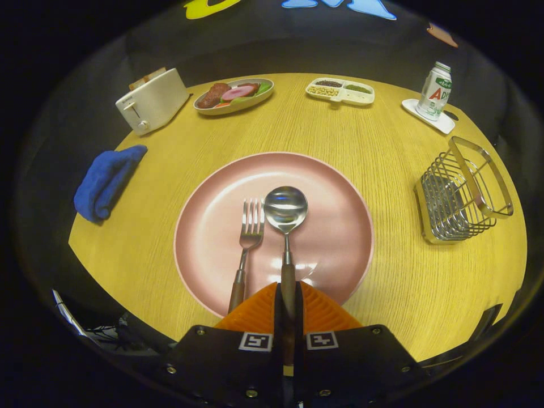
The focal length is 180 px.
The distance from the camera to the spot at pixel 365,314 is 12.7 cm.
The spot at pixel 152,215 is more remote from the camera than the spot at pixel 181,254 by 7.2 cm.
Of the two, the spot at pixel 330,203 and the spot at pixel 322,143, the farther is the spot at pixel 322,143.
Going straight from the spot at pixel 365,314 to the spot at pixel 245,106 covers 43.6 cm.
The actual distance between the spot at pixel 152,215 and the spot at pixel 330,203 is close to 25.7 cm.
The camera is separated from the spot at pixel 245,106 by 32.8 cm.
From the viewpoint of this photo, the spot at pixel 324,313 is 8.8 cm away.
